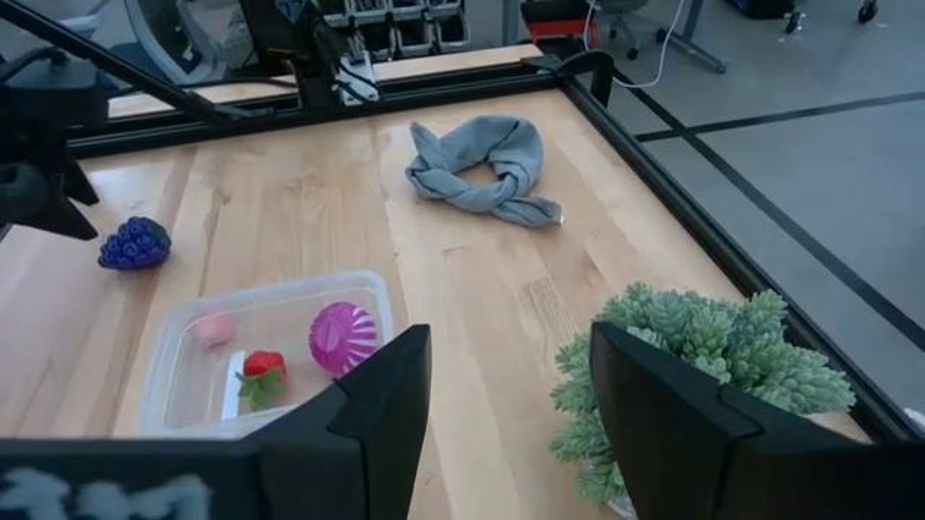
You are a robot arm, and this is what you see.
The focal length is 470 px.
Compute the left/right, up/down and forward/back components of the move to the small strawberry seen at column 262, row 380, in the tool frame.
Left: 16.4 cm, down: 15.1 cm and forward: 20.1 cm.
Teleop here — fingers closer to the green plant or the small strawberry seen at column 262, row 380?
The green plant.
